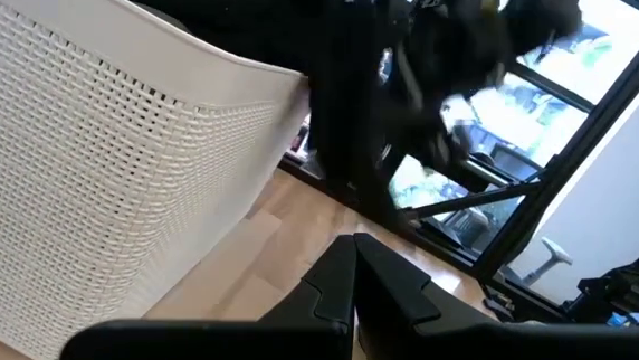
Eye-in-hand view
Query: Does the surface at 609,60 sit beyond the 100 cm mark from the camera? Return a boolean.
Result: true
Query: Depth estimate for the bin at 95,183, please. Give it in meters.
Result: Approximately 0.167 m.
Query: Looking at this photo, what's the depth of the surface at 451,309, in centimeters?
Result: Estimated at 6.1 cm.
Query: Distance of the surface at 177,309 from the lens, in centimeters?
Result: The depth is 29.7 cm.
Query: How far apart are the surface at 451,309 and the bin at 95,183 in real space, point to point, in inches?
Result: About 6.6 in apart.
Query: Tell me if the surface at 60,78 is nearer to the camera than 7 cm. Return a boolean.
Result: false
